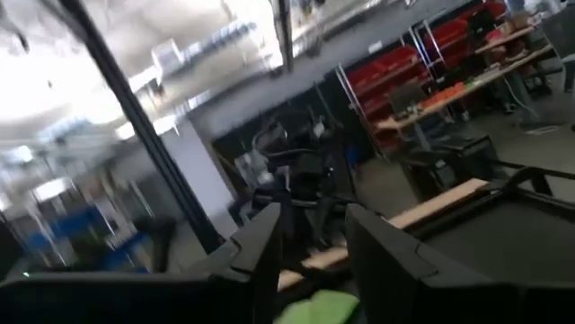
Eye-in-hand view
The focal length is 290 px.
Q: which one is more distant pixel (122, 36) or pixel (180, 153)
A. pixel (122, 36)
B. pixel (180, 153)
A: B.
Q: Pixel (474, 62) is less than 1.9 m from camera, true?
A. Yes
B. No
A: B.
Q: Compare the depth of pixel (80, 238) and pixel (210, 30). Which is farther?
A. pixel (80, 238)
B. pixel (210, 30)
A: B.
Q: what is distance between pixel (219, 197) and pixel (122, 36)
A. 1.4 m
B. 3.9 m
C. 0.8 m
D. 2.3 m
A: D.
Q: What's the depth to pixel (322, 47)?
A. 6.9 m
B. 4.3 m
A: B.
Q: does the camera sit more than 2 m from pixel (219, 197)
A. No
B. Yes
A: B.
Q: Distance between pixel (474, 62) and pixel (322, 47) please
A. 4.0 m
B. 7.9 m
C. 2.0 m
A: C.
